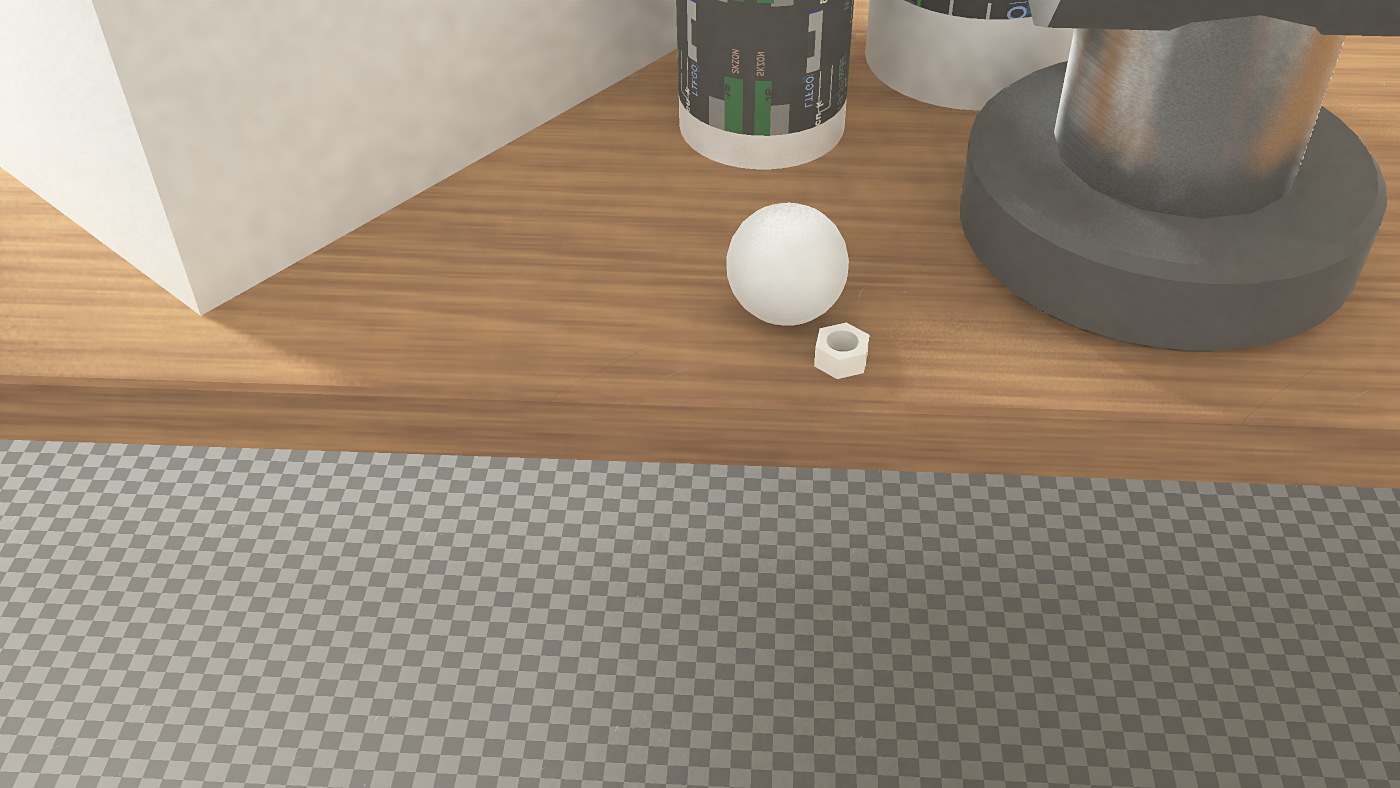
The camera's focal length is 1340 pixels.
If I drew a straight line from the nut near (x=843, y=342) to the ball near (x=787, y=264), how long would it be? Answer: Approximately 3.5 centimeters.
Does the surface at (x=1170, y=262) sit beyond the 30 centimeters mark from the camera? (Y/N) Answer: Y.
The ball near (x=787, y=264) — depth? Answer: About 41.7 centimeters.
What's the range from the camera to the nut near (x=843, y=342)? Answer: About 43.3 centimeters.
